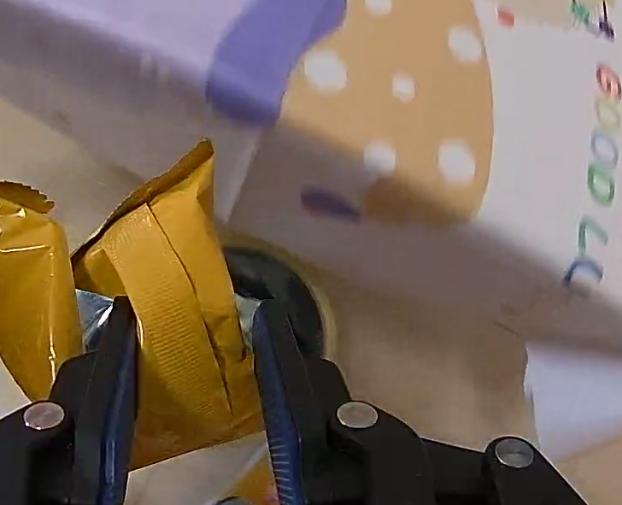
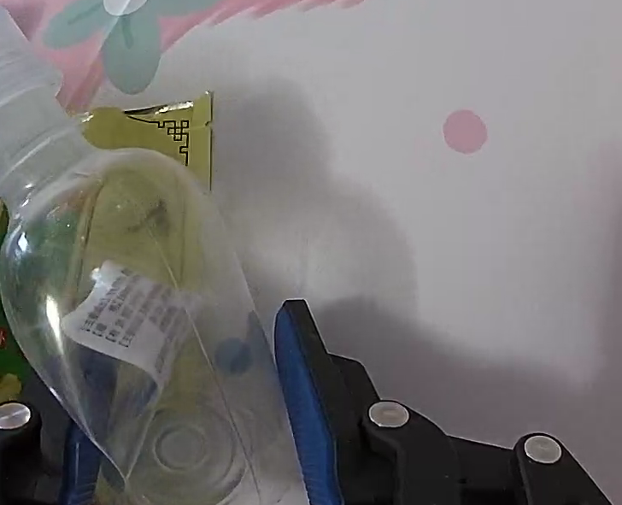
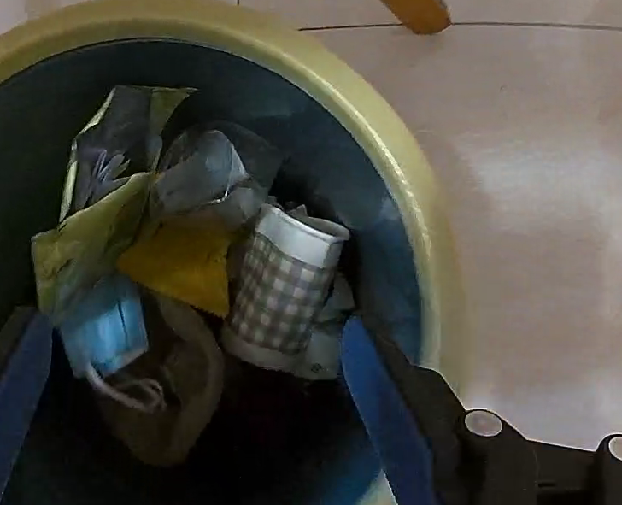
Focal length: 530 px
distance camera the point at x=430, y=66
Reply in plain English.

Relative to the camera, the point at x=430, y=66 sits at a depth of 17.8 inches.

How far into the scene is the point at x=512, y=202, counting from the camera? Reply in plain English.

The estimated depth of the point at x=512, y=202 from the camera is 17.7 inches.

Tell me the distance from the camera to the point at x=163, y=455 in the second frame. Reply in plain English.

From the look of it, the point at x=163, y=455 in the second frame is 3.5 inches from the camera.

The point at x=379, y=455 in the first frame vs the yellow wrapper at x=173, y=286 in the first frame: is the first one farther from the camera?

No

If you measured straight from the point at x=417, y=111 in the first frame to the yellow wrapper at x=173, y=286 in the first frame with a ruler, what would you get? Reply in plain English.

A straight line from the point at x=417, y=111 in the first frame to the yellow wrapper at x=173, y=286 in the first frame would be 5.3 inches long.

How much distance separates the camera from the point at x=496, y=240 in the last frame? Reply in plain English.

The point at x=496, y=240 in the last frame sits 17.7 inches from the camera.

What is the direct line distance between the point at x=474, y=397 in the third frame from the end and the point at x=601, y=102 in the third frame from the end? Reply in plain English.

The straight-line distance between the point at x=474, y=397 in the third frame from the end and the point at x=601, y=102 in the third frame from the end is 30.1 inches.

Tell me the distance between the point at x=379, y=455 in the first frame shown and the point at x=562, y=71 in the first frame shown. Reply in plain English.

Measured in 3D, the distance from the point at x=379, y=455 in the first frame shown to the point at x=562, y=71 in the first frame shown is 9.0 inches.

